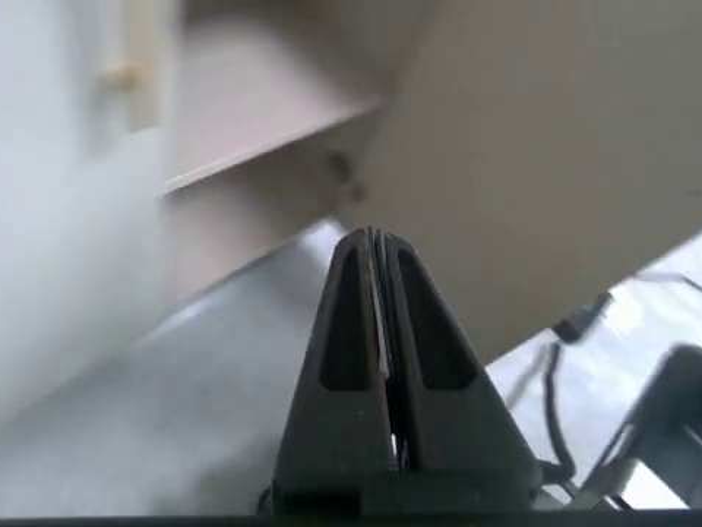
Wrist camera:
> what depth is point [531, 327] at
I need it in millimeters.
It's about 760 mm away.
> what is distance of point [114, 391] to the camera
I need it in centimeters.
Somewhere near 72 cm.
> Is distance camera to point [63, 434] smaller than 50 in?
Yep.
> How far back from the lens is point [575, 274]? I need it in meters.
Somewhere near 0.65 m.
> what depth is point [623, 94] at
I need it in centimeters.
The depth is 50 cm.
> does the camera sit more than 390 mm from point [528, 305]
Yep.
